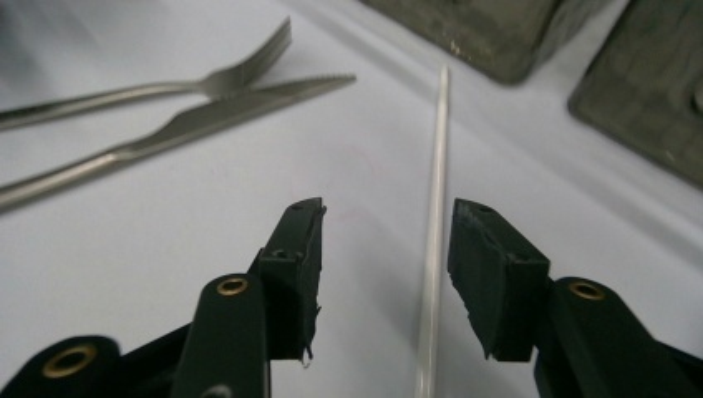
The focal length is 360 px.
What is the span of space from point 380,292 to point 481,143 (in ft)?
0.27

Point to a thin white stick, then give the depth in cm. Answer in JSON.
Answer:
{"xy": [433, 241], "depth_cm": 14.9}

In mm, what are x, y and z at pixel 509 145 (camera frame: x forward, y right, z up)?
(165, 73, 25)

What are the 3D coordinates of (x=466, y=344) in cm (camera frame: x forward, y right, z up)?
(13.0, 4.2, -5.3)

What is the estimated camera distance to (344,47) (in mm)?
204

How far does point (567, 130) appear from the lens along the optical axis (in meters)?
0.17

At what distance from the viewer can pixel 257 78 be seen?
199mm

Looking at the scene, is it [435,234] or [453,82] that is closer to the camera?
[435,234]

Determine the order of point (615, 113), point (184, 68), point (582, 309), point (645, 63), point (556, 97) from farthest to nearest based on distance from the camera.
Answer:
point (184, 68) → point (556, 97) → point (615, 113) → point (645, 63) → point (582, 309)

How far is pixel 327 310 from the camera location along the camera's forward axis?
141mm

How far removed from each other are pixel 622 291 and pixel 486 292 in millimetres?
93

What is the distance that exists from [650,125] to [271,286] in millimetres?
161

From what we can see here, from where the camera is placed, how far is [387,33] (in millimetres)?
205

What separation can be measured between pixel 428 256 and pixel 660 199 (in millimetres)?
99

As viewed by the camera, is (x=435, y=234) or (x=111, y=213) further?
(x=111, y=213)

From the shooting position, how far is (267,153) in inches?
6.97

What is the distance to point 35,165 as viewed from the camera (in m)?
0.19

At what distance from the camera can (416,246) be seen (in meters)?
0.15
